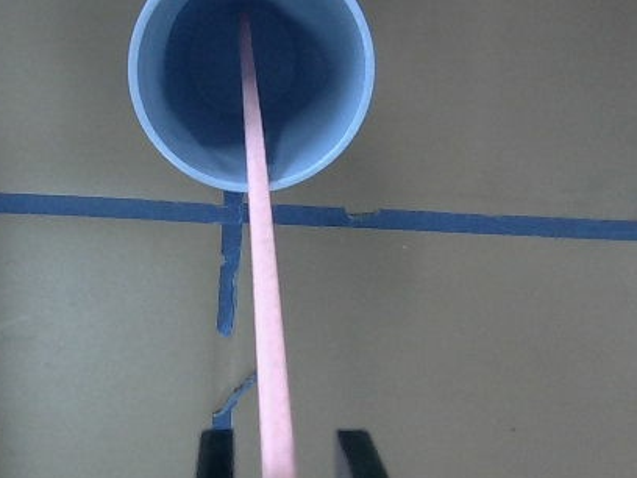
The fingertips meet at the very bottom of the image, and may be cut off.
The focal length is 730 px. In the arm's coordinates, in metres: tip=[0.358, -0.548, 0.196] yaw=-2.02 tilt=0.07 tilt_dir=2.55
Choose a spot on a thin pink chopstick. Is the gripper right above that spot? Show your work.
Thin pink chopstick: at (270, 353)
Where the gripper would land: (259, 258)
Gap right in the picture ≈ -0.002 m
Gap up in the picture ≈ 0.027 m (measured parallel to the ground, though from here the point appears below the landing spot)
Picture right, in the arm's axes = (cos(yaw), sin(yaw)) = (cos(-2.02), sin(-2.02)) = (-0.434, -0.901)
Picture up, in the arm's axes = (-sin(yaw), cos(yaw)) = (0.901, -0.434)
Move = gap right · picture right + gap up · picture up = -0.002 · (-0.434, -0.901) + 0.027 · (0.901, -0.434) = (0.025, -0.010) m
New position = tip + move = (0.358, -0.548) + (0.025, -0.010) = (0.383, -0.558) m
Length of the move = √(0.025² + (-0.010)²) = 0.027 m
Lined up (within 0.02 m)? 0.027 ≥ 0.02, so no
